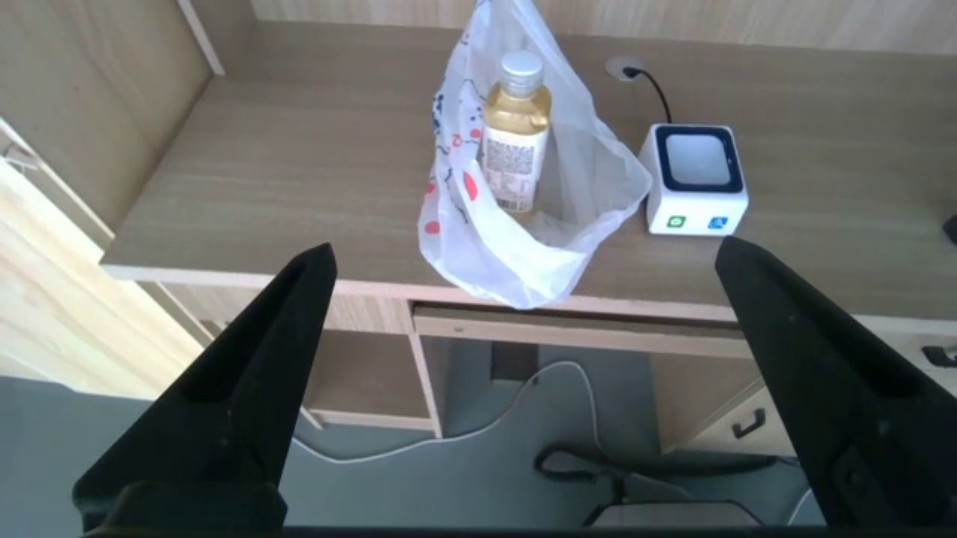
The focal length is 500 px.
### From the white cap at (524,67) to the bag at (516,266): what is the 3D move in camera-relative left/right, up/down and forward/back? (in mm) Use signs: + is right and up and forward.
(-4, -160, 29)

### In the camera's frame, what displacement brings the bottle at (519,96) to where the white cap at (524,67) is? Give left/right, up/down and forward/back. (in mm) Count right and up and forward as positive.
(2, 18, -13)

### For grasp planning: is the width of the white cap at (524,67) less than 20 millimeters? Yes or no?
No.

